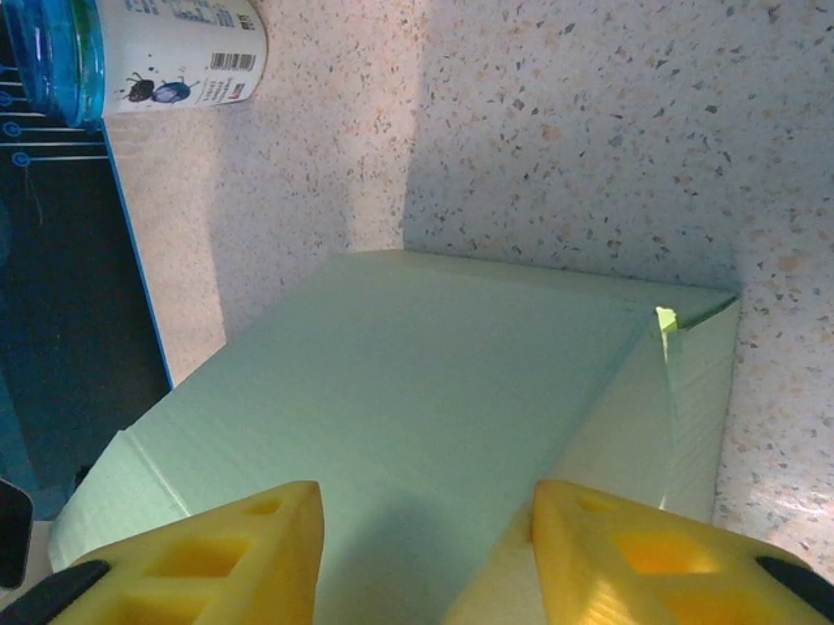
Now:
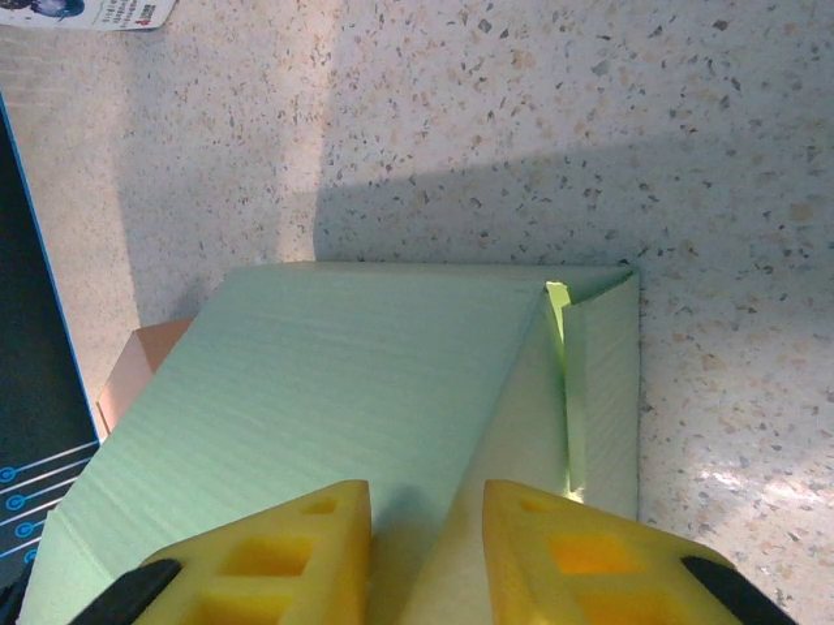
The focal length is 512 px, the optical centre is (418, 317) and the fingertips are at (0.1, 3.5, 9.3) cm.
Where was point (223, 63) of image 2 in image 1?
[300, 128]
